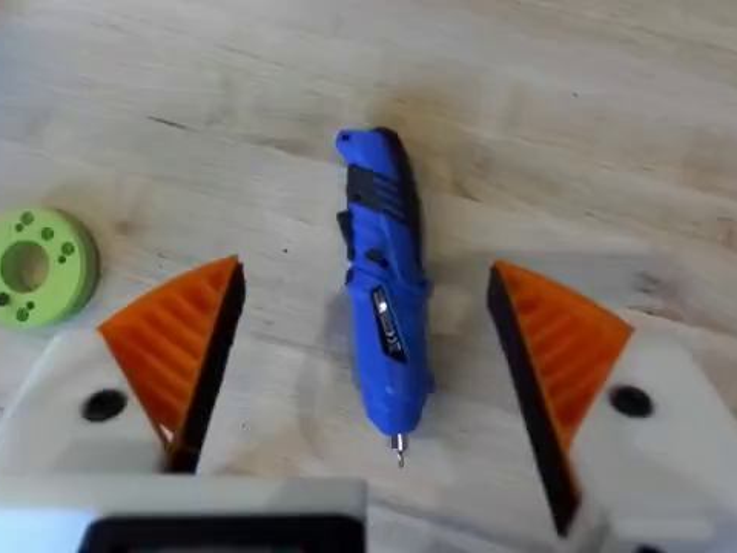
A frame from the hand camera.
1. Estimate the blue screwdriver's real width, not how big it looks in the image. (in centimetres)
5.0 cm
2. Which is farther out, the lime-green disc or the blue screwdriver?
the lime-green disc
3. Between the blue screwdriver near (387,284) and the lime-green disc near (33,255), how far is it (centimetres)?
26.9 cm
